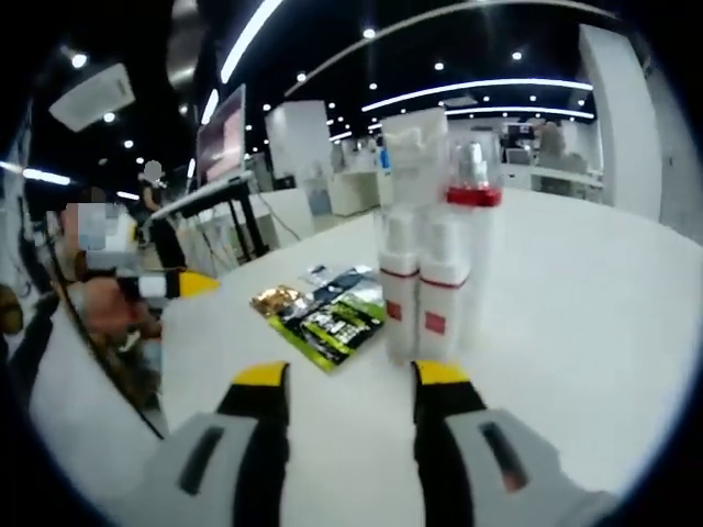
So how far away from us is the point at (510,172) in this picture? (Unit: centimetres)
about 164.2 cm

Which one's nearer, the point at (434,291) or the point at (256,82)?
the point at (434,291)

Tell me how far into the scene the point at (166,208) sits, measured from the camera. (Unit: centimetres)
about 34.5 cm

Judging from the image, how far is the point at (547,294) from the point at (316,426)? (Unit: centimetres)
about 28.1 cm

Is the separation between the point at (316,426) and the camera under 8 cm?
no

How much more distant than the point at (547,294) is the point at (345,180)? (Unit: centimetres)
about 317.8 cm

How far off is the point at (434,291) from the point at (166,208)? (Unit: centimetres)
about 49.4 cm

